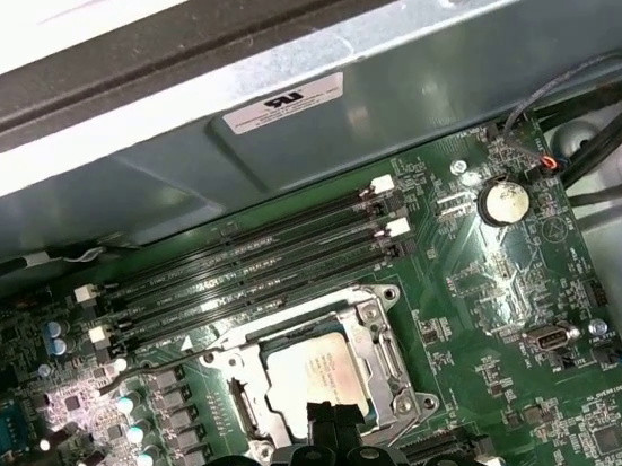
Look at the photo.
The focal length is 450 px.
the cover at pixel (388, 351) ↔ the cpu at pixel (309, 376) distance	4 centimeters
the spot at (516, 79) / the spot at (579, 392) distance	15 centimeters
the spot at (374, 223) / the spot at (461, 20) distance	14 centimeters
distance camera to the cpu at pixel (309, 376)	21 centimeters
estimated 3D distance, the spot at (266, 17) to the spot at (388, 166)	15 centimeters
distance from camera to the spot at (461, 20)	7 centimeters
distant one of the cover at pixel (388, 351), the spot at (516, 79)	the cover at pixel (388, 351)
